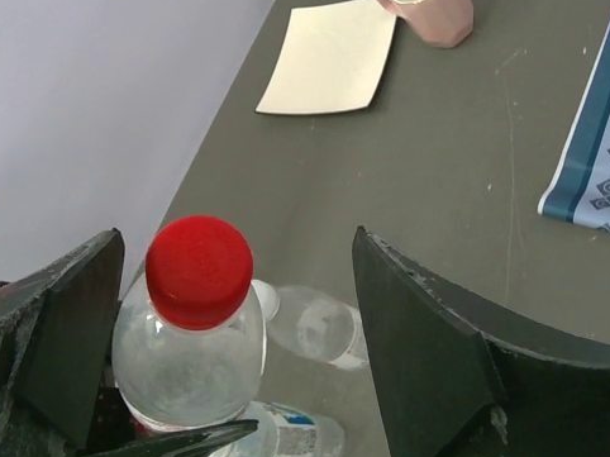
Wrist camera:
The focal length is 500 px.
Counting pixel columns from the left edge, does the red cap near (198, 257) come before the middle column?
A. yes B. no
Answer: A.
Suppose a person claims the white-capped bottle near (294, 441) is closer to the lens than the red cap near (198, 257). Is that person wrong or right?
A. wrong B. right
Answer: A.
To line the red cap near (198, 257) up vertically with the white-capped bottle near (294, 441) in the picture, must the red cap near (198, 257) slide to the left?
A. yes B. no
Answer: B.
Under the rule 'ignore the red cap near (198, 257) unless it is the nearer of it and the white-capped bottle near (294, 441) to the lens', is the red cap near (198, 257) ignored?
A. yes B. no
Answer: B.
